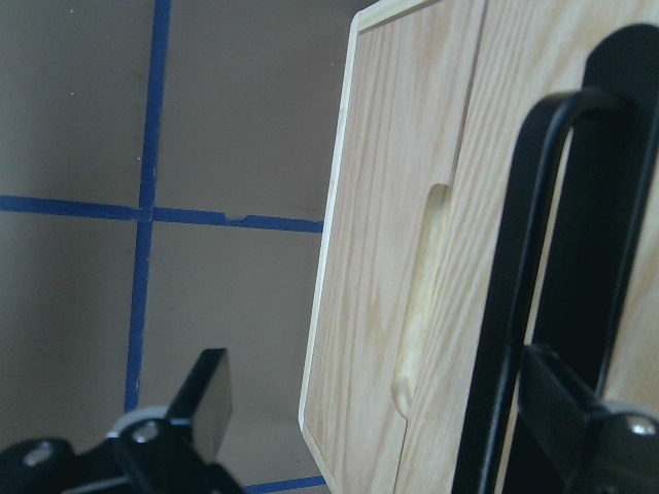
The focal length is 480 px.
1. Locate a handle with one point.
(520, 298)
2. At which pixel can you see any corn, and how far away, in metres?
no corn in view
